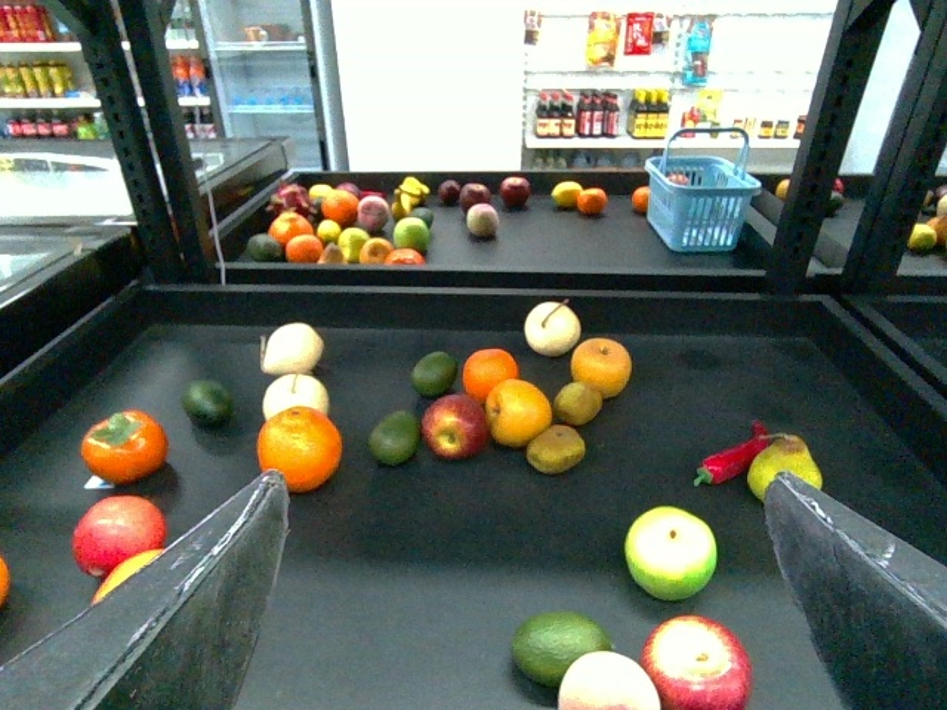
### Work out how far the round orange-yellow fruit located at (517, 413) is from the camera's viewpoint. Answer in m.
Depth: 0.718 metres.

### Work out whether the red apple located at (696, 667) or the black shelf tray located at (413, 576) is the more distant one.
The black shelf tray is the more distant one.

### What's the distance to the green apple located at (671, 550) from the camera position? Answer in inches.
Depth: 21.1 inches.

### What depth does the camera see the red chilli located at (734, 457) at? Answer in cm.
Depth: 69.2 centimetres.

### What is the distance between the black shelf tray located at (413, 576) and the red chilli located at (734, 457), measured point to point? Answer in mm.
Around 396 millimetres.

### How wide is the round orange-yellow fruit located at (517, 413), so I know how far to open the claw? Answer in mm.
I'd estimate 81 millimetres.

